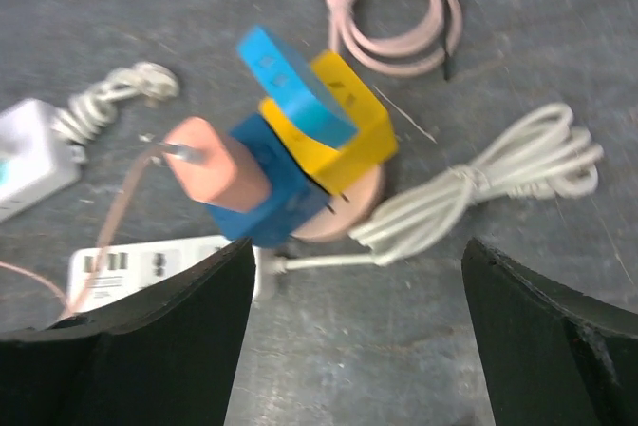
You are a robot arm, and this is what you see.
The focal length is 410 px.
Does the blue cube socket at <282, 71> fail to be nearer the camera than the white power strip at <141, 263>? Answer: no
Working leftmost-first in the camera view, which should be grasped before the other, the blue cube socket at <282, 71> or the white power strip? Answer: the white power strip
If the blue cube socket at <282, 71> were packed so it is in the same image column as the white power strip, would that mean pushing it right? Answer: no
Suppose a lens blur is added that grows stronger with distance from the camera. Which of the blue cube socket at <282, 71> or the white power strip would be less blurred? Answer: the blue cube socket
